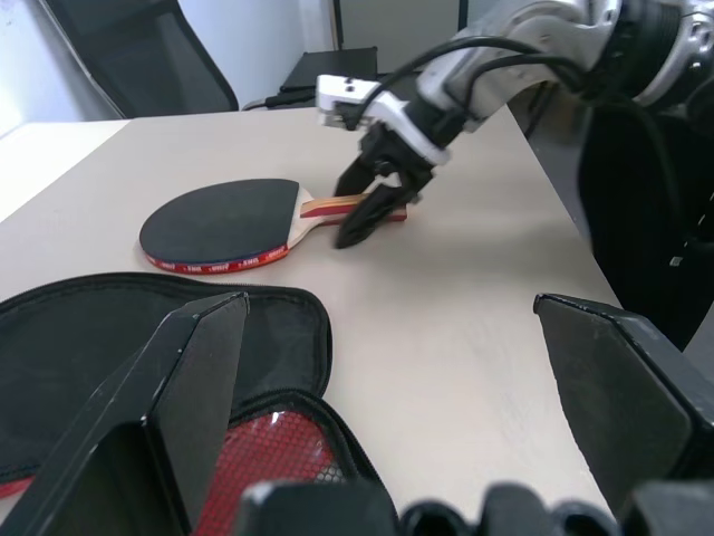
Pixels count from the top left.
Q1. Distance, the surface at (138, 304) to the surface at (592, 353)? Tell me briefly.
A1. Roughly 0.357 m.

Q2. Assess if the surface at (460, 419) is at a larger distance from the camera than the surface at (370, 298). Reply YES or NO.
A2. NO

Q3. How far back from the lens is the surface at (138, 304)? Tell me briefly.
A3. Somewhere near 0.360 m.

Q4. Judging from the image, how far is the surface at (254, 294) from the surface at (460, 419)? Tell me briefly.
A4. Straight line: 0.183 m.

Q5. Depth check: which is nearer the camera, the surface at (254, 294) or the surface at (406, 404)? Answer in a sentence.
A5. That's the surface at (406, 404).

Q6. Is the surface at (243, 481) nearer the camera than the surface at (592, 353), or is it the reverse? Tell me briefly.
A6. the surface at (592, 353)

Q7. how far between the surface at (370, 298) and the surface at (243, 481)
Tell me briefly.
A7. ~0.160 m

